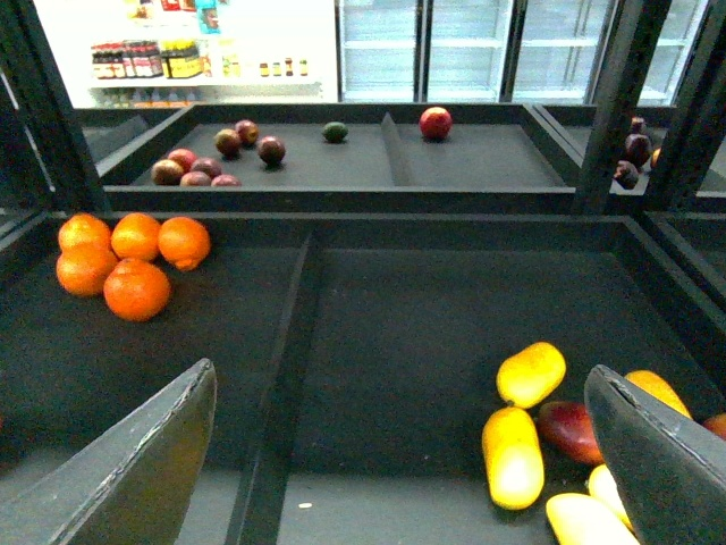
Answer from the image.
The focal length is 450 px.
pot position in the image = Pot not visible
